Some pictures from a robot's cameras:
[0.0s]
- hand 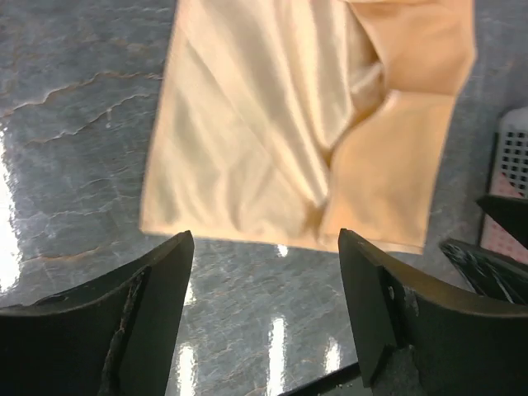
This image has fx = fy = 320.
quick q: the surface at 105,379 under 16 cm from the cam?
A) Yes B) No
A
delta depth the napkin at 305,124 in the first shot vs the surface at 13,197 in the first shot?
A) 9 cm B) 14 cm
A
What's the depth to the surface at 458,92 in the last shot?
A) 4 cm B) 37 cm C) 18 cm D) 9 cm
B
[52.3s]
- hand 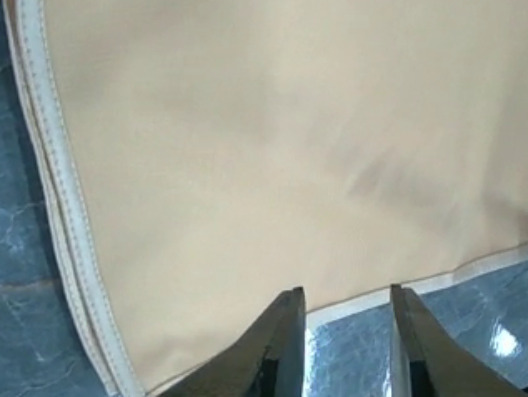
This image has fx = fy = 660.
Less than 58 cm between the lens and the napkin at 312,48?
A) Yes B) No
A
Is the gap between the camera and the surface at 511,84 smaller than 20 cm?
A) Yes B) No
B
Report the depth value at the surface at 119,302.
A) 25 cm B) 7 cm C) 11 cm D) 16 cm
A
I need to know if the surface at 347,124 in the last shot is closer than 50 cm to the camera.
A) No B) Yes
B
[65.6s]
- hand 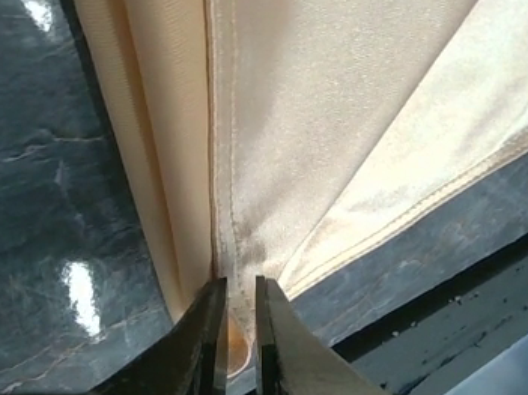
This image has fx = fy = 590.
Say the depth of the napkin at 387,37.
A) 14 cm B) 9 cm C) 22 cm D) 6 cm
A
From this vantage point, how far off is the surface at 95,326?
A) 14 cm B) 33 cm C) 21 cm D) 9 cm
A
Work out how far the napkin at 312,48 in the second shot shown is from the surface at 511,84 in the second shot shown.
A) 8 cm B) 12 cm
B
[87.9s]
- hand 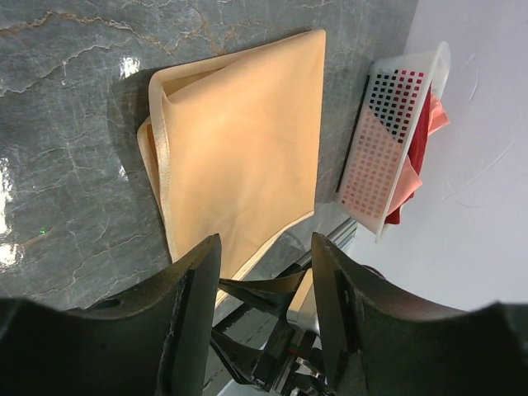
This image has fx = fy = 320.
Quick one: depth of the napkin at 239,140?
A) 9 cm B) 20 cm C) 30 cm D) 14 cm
C
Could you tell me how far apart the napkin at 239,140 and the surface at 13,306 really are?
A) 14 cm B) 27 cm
B
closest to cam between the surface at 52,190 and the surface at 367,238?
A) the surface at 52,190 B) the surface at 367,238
A
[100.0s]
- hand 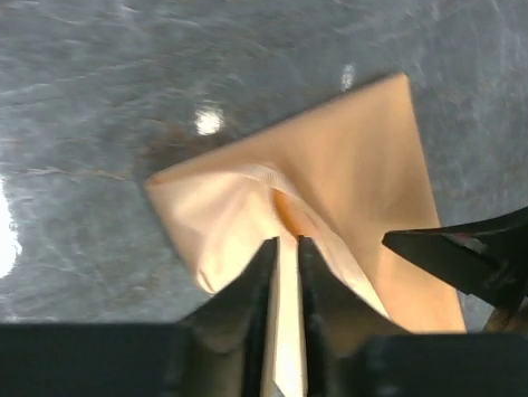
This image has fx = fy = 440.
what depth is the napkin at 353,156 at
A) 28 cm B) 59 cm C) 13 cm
A
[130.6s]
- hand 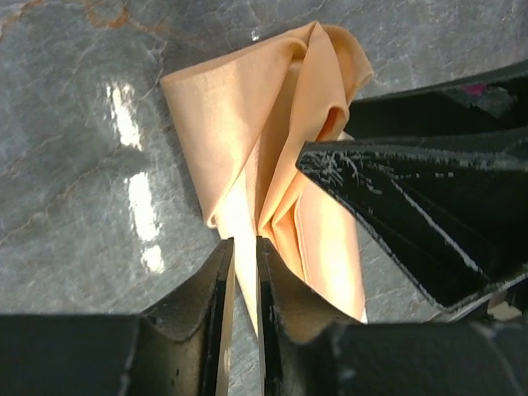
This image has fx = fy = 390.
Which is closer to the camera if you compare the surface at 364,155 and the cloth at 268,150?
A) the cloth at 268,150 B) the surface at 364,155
B
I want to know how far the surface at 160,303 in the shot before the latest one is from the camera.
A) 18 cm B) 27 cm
B
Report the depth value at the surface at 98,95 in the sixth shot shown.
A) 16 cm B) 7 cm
A
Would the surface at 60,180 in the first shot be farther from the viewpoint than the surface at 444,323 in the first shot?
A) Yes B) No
A
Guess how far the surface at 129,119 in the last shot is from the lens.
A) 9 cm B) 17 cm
B
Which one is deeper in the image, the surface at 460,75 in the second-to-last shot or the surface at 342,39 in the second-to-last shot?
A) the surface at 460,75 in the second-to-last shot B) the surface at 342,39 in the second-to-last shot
A
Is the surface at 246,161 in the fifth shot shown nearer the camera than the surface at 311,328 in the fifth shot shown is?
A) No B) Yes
A
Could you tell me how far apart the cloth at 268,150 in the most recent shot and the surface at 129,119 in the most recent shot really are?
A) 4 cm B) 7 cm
B
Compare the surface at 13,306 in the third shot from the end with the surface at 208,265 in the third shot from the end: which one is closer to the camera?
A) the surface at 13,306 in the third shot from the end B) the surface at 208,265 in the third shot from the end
A
